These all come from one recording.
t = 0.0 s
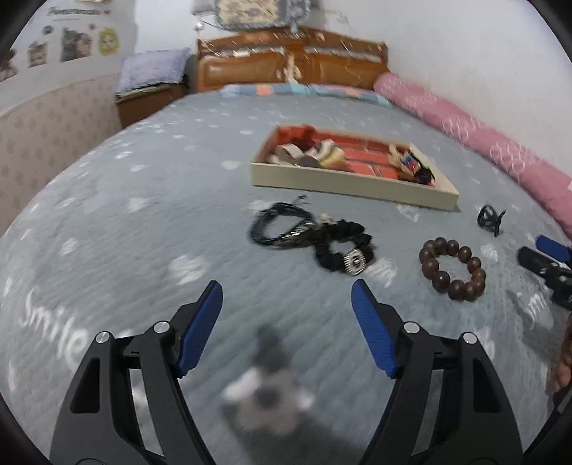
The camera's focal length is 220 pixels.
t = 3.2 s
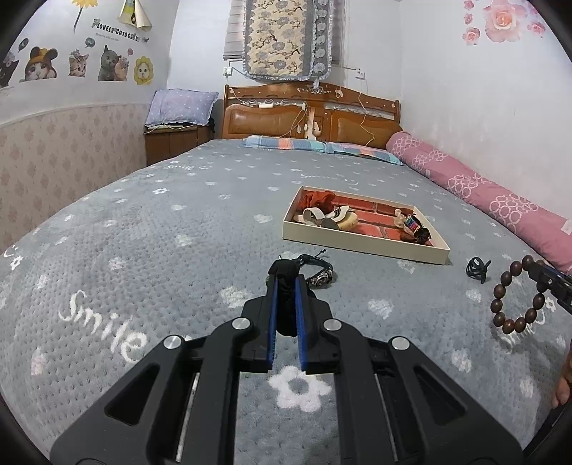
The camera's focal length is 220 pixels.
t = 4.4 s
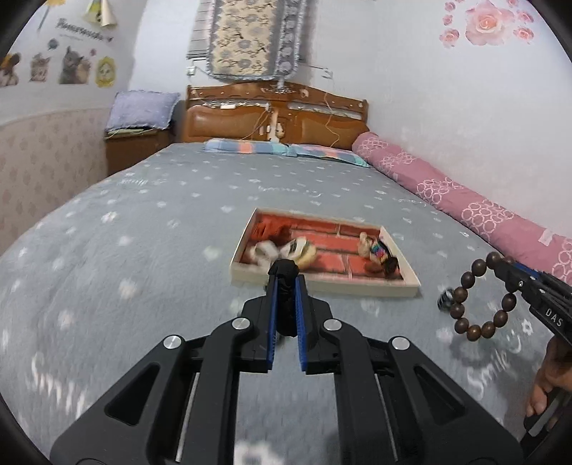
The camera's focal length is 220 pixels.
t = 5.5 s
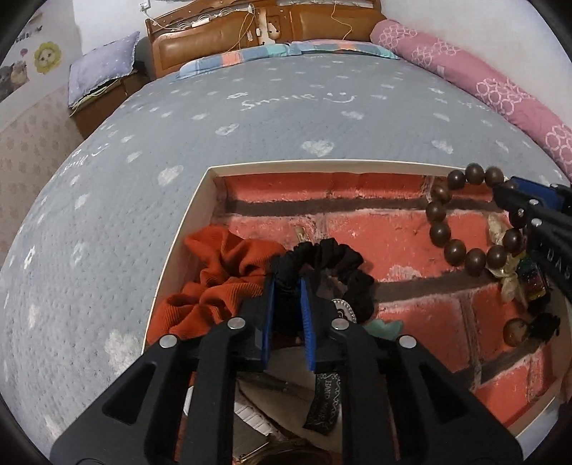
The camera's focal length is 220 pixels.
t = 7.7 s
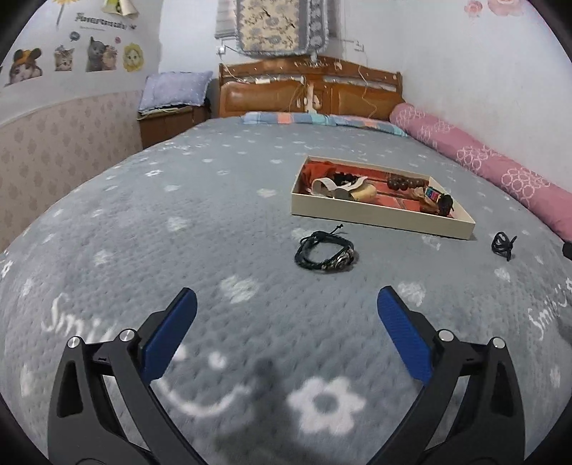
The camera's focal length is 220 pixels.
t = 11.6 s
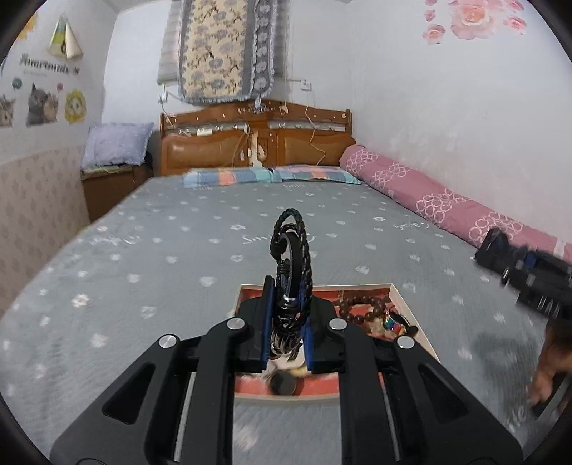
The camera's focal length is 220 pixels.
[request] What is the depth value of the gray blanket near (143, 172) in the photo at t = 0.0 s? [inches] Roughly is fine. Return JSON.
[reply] {"value_in": 14}
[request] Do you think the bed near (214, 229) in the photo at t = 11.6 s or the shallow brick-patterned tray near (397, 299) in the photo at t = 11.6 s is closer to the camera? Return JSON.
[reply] {"value": "shallow brick-patterned tray"}
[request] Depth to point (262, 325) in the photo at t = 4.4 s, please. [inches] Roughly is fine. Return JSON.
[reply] {"value_in": 3}
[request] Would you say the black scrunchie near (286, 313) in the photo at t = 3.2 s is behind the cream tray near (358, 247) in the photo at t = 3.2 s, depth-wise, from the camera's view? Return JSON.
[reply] {"value": false}
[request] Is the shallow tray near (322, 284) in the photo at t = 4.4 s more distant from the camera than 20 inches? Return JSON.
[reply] {"value": false}
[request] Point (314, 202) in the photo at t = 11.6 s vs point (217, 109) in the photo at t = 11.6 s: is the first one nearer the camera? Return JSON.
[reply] {"value": true}
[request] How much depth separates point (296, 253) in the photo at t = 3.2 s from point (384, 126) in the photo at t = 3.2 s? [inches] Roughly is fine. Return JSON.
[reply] {"value_in": 59}
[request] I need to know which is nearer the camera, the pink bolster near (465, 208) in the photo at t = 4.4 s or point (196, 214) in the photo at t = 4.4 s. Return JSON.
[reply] {"value": "point (196, 214) in the photo at t = 4.4 s"}
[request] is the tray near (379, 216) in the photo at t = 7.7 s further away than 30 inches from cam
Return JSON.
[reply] {"value": false}
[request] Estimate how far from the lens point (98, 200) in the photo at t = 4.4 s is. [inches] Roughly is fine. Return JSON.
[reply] {"value_in": 21}
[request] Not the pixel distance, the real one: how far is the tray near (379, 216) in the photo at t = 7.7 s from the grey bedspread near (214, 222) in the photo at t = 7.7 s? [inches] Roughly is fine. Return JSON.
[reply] {"value_in": 10}
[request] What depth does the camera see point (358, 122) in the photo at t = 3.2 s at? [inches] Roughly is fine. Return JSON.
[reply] {"value_in": 73}
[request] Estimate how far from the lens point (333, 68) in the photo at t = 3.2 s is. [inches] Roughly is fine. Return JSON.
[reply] {"value_in": 68}
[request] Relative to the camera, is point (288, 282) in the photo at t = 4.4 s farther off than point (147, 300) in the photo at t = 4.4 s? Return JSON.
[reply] {"value": false}
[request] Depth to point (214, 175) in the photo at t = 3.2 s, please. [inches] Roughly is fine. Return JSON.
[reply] {"value_in": 30}
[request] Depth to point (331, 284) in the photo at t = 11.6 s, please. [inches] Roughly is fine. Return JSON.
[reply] {"value_in": 19}
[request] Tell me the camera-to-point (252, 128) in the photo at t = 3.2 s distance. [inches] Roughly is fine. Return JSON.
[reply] {"value_in": 73}
